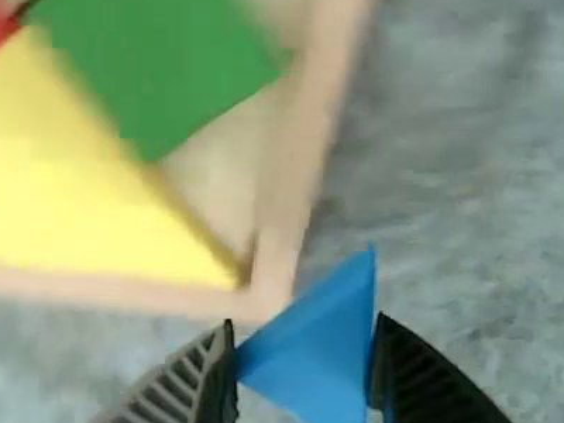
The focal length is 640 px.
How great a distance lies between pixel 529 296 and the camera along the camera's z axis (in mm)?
172

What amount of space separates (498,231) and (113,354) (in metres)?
0.108

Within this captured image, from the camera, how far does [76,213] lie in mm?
144

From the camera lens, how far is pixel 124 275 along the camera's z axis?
0.152 meters

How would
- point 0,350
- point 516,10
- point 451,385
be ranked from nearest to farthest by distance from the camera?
point 451,385, point 516,10, point 0,350

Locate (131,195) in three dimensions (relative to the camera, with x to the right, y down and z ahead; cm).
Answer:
(-3.3, -0.3, 14.2)

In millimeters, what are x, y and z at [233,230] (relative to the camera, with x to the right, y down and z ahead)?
(-12, 5, 154)

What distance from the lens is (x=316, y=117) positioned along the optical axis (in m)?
0.136

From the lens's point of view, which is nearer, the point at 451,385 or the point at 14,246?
the point at 451,385

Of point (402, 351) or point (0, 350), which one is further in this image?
point (0, 350)

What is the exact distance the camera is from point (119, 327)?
0.170 m

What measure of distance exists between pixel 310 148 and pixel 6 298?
87 millimetres

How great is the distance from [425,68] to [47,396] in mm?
133

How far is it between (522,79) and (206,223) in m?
0.080

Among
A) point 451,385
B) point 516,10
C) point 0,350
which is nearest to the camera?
point 451,385

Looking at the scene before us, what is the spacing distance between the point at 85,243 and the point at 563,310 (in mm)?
129

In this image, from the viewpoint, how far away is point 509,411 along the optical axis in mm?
191

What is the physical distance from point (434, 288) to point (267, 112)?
0.220ft

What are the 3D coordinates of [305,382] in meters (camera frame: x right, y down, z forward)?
(0.004, 0.033, 0.121)

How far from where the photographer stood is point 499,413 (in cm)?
9.5

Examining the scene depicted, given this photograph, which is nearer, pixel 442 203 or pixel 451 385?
pixel 451 385

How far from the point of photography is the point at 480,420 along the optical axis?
0.094 meters

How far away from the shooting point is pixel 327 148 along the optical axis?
150 millimetres
